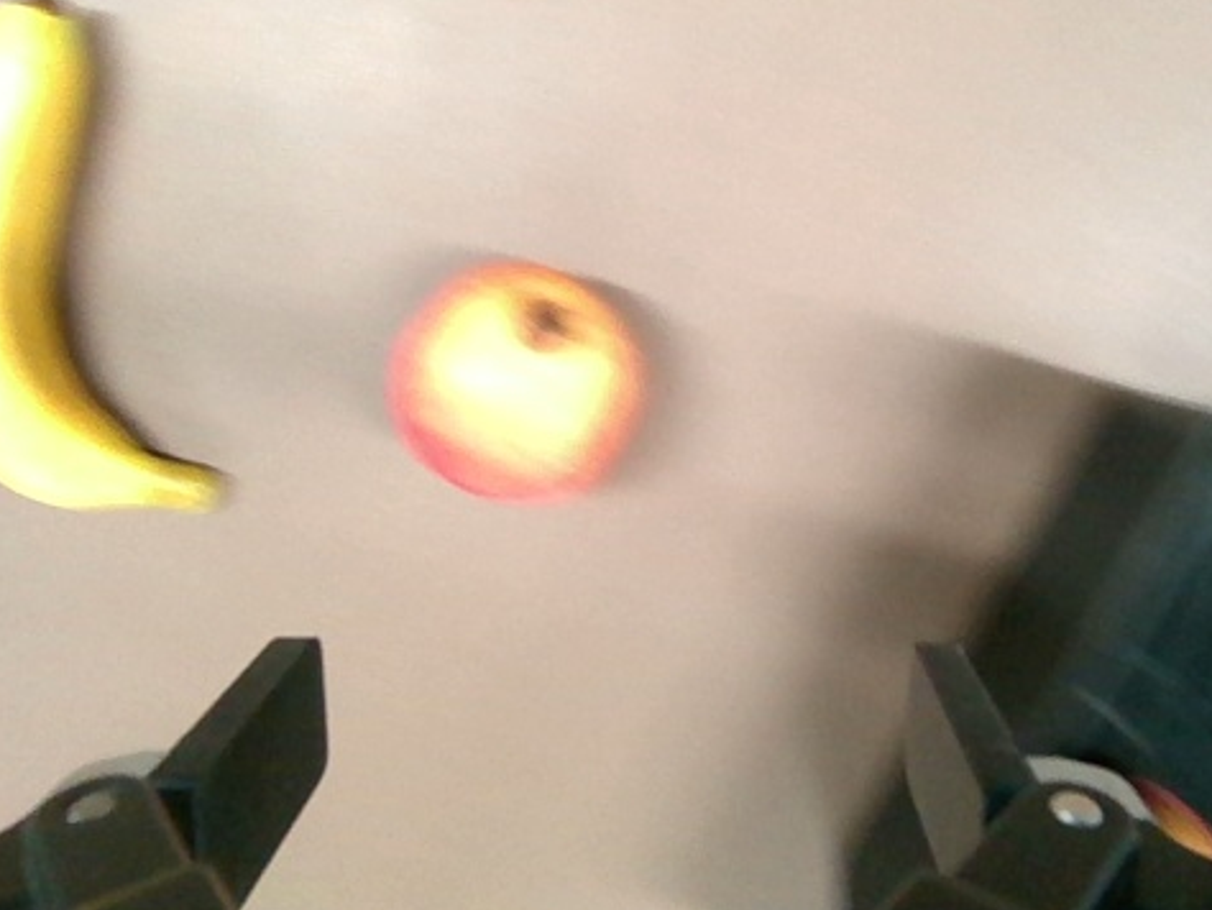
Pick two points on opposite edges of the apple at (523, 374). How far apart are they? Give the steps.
Real size ≈ 7.5 cm
Opposite edges: (445, 479), (588, 289)
Apparent size = √((588 − 445)² + (479 − 289)²) = 238 px
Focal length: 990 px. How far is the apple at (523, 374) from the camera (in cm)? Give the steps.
Distance = focal length × real size ÷ apparent size = 990 × 7.5 ÷ 238 = 31.2 cm
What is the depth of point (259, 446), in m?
0.38
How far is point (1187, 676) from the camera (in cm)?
36.8
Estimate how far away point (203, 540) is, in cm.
38.7
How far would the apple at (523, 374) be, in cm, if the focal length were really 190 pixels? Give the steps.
Distance = focal length × real size ÷ apparent size = 190 × 7.5 ÷ 238 = 6.0 cm
